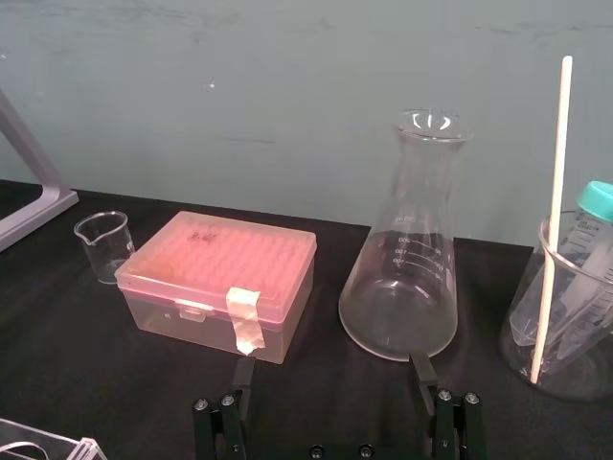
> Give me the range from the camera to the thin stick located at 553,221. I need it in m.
roughly 0.222 metres
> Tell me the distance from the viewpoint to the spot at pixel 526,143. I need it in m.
roughly 0.545 metres
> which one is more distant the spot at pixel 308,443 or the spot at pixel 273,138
the spot at pixel 273,138
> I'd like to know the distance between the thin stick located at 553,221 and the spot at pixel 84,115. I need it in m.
roughly 0.763 metres
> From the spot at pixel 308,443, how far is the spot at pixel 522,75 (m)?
roughly 0.522 metres
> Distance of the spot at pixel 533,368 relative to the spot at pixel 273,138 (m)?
roughly 0.516 metres
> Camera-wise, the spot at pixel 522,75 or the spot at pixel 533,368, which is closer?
the spot at pixel 533,368
